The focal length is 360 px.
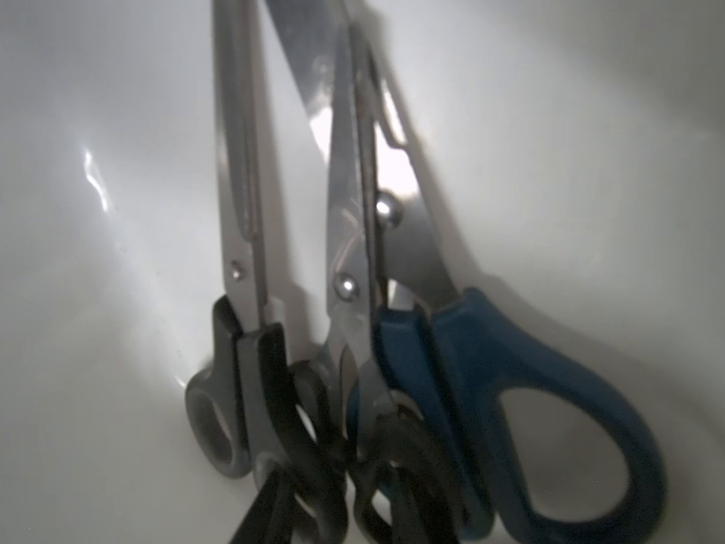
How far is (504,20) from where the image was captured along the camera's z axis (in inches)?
2.56

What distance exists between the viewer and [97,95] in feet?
0.33

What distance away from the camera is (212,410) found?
0.367 ft

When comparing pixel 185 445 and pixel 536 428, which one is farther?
pixel 185 445

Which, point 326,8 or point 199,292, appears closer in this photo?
point 326,8

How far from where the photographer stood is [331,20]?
0.07m

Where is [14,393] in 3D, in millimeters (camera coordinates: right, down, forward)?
(-103, 33, 99)

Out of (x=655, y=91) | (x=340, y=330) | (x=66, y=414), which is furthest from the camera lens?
(x=66, y=414)

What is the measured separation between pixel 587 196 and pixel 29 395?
0.15 meters

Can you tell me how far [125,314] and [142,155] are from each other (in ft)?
0.17

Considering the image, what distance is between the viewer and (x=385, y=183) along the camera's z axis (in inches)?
2.91

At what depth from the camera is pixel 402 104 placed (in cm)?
7.4

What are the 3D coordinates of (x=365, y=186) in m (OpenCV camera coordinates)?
(0.000, -0.016, 0.072)

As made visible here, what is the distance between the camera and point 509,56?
0.07 meters

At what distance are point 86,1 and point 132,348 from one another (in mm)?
94

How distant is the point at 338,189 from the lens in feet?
0.24

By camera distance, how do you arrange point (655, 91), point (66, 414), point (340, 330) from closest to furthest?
point (655, 91) < point (340, 330) < point (66, 414)

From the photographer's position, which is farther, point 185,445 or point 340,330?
point 185,445

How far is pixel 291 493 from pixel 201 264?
0.07 meters

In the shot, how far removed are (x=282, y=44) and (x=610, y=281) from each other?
7.9 centimetres

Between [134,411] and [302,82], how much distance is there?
0.11 metres

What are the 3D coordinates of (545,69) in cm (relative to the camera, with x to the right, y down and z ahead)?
(3.2, -3.3, 6.6)

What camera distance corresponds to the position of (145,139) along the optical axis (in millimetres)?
100
